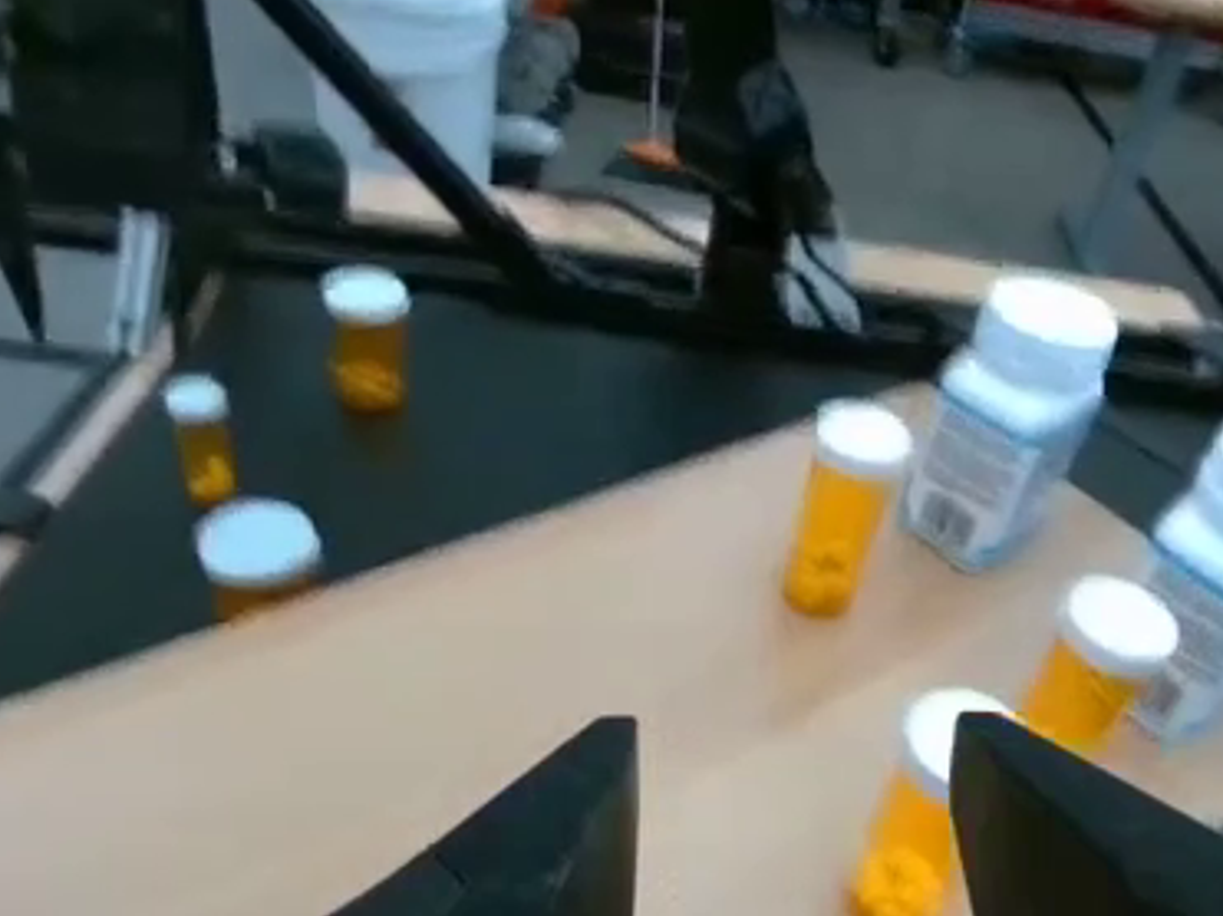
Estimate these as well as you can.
[INFO] true length of the white bottle at (1020, 406) (centimetres): 9.1
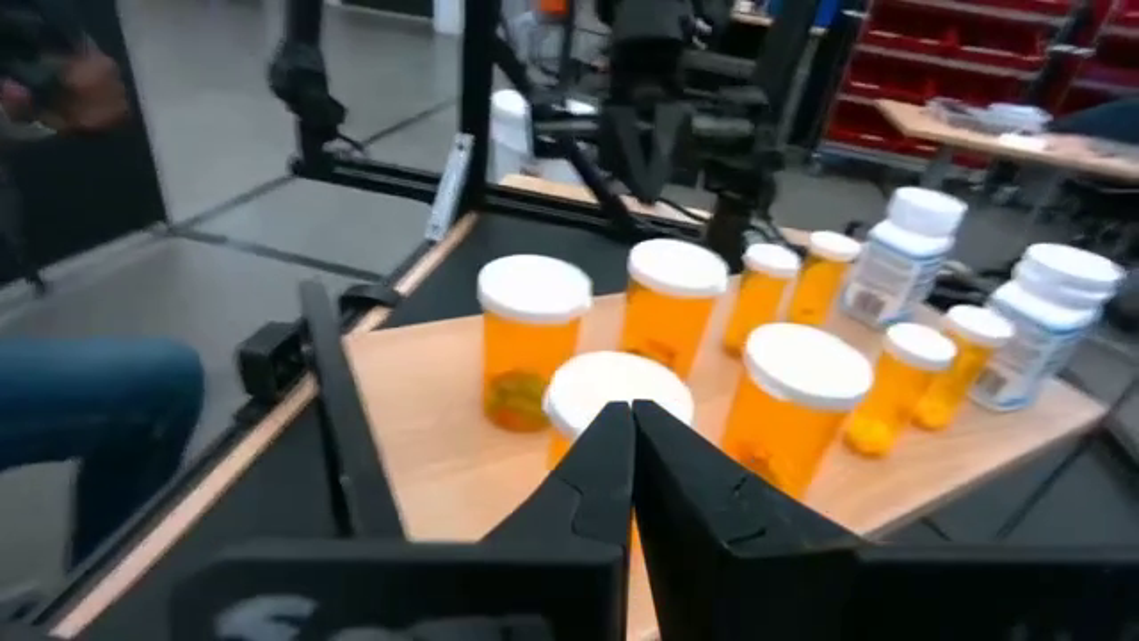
[INFO] true length of the bottle at (908, 248) (centimetres): 9.0
